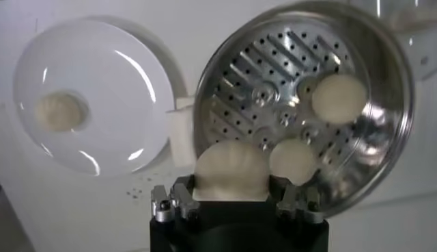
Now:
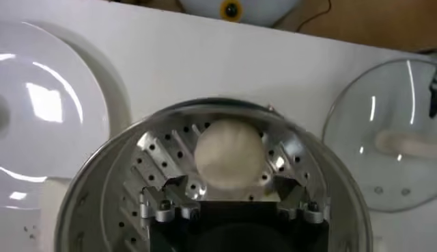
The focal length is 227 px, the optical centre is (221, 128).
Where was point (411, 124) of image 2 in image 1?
[418, 4]
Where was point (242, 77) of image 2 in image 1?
[262, 11]
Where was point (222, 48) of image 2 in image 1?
out of view
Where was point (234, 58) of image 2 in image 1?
out of view
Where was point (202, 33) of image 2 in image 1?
out of view
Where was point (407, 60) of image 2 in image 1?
out of view
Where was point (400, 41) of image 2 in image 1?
out of view
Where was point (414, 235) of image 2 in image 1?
out of view
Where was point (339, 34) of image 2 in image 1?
out of view
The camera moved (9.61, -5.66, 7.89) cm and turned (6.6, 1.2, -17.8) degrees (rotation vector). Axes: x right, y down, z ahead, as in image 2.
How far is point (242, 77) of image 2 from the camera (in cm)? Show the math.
In image 1: (262, 11)
Lens distortion: small
Corrected for the turn = (262, 11) rotated by (-6.6, -1.2, 17.8) degrees = (284, 59)
Parallax in x = 284 − 242 = 42 px
Pixels from centre = 284 − 221 = 63 px
Depth = (focal length × move right − pixels from centre × move ahead) ÷ parallax = (227 × 9.61 − 63 × 7.89) ÷ 42 = (2181.47 − 497.07) ÷ 42 = 1684.4 ÷ 42 = 40.1 cm
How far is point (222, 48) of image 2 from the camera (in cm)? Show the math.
In image 1: out of view, so can't triangulate
Estimated depth ≈ 38.8 cm
